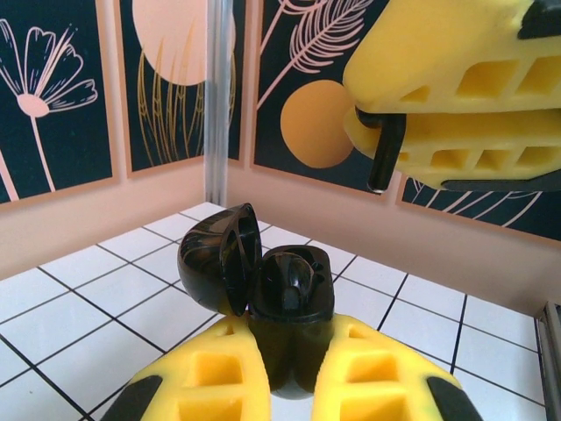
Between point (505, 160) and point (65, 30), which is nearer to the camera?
point (505, 160)

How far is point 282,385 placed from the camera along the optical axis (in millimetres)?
83

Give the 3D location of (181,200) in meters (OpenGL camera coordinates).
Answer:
(-0.230, 0.029, -0.821)

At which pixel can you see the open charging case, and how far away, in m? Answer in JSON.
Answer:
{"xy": [294, 298], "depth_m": 0.079}

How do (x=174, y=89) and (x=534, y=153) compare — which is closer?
(x=534, y=153)

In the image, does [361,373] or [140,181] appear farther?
[140,181]

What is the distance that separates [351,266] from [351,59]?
0.582 meters

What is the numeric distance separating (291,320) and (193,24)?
2.552 feet

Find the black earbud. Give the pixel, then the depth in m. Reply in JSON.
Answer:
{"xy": [384, 153], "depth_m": 0.096}

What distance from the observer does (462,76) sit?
0.249 ft

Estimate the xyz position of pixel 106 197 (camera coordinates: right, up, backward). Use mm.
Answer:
(-322, 27, -645)

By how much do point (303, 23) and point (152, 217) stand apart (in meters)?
0.506

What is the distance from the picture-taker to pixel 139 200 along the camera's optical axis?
2.339 ft

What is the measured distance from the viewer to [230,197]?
89.3cm

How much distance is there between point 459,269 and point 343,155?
0.314 m

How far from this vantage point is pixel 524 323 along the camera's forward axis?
53.1 centimetres

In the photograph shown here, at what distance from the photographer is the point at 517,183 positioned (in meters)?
0.109

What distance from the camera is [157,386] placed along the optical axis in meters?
0.063

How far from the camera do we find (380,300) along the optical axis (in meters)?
0.555
